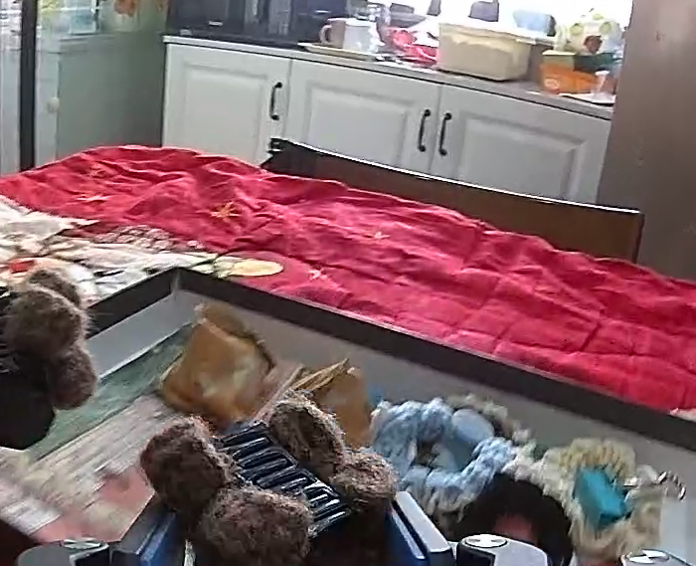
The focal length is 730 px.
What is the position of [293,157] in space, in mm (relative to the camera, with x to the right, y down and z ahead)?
(-65, -154, 898)

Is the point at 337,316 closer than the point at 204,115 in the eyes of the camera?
Yes

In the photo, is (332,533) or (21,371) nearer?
(332,533)

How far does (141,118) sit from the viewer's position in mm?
2339

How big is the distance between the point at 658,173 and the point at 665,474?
3.857ft

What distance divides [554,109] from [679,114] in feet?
1.588

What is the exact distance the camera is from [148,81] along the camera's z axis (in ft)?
7.632

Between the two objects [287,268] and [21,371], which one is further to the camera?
[287,268]

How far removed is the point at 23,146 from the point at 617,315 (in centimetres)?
180.5

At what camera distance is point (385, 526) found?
0.125 m

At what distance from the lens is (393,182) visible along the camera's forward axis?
35.17 inches

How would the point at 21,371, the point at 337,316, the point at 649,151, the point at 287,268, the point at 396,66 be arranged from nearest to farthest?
the point at 21,371, the point at 337,316, the point at 287,268, the point at 649,151, the point at 396,66

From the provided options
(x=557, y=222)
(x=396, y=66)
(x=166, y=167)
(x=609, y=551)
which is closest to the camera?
(x=609, y=551)

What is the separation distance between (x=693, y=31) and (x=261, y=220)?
1035 millimetres

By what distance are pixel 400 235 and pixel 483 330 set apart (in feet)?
0.531

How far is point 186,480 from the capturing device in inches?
4.80

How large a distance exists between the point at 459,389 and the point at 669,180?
114.2cm

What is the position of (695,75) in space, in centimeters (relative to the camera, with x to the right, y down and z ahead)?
(65.5, -39.3, 124.5)

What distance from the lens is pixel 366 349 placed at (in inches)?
15.02

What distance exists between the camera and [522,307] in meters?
0.517

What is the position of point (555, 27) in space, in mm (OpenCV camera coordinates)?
(596, -728, 1969)

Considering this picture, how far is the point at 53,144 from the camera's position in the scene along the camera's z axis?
6.748 ft

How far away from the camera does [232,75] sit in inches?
82.64
